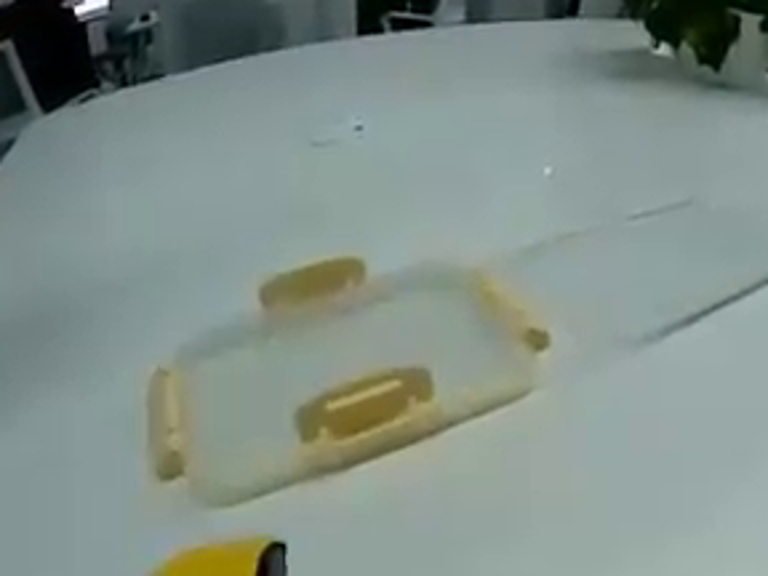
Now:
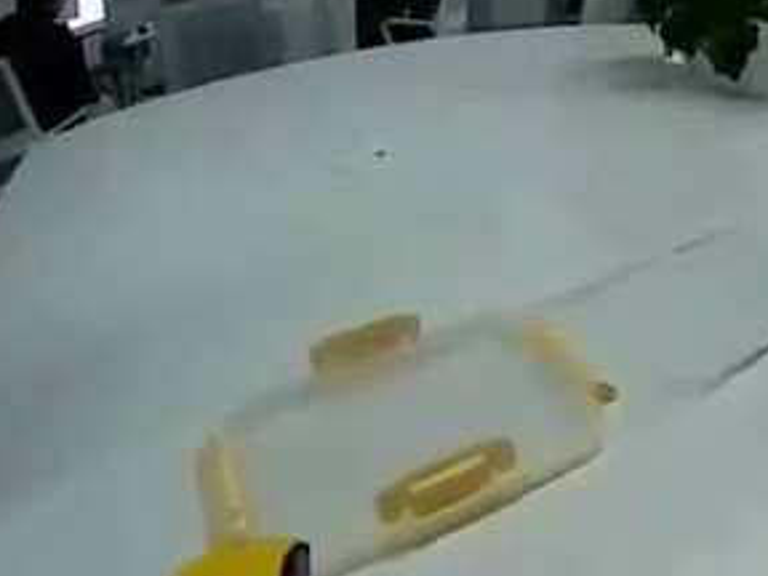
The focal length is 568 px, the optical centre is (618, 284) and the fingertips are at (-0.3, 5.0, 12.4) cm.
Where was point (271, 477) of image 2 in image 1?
[209, 400]
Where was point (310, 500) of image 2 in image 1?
[244, 423]
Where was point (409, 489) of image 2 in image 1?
[325, 407]
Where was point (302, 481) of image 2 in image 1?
[237, 404]
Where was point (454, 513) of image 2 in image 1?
[375, 438]
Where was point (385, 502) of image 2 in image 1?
[303, 420]
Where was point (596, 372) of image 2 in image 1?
[530, 319]
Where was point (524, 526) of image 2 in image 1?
[446, 456]
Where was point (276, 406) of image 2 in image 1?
[226, 343]
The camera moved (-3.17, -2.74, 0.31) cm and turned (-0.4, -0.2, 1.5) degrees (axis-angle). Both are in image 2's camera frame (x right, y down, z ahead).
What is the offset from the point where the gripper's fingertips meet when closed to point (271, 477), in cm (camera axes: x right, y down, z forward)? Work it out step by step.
In image 1: (209, 400)
Lens distortion: too large to triangulate
Depth by eye ~ 21.3 cm
Right of the camera ~ -15.9 cm
Down from the camera ~ 8.8 cm
Offset = (right, down, depth) - fingertips = (-15.9, 8.8, 21.3) - (-0.3, 5.0, 12.4) = (-15.6, 3.8, 8.9) cm
Between the fingers? no
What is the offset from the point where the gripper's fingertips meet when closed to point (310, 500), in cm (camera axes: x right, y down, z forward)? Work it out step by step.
In image 1: (244, 423)
Lens distortion: too large to triangulate
Depth by eye ~ 20.8 cm
Right of the camera ~ -13.4 cm
Down from the camera ~ 9.4 cm
Offset = (right, down, depth) - fingertips = (-13.4, 9.4, 20.8) - (-0.3, 5.0, 12.4) = (-13.1, 4.4, 8.4) cm
Between the fingers? no
